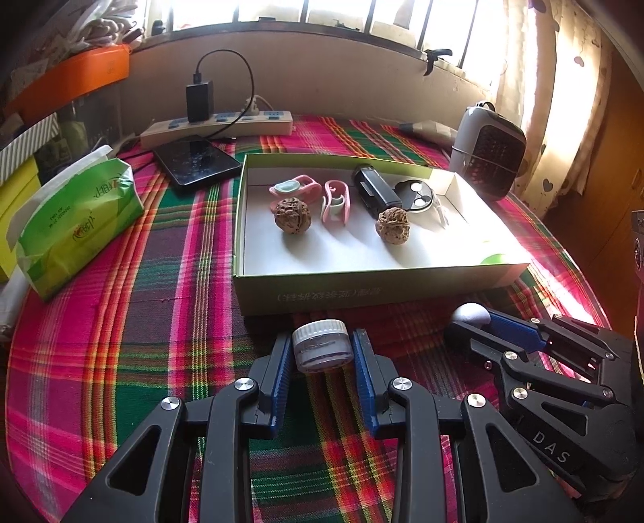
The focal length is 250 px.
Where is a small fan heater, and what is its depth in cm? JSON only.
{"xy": [489, 155], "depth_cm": 25.1}
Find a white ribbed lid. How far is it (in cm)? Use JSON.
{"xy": [320, 328], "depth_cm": 10.9}
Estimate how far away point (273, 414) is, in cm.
6.9
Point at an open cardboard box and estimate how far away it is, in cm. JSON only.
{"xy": [361, 282], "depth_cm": 12.9}
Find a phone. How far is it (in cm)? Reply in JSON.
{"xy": [197, 159], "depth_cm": 24.6}
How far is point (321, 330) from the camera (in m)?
0.108
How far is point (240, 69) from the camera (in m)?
0.354
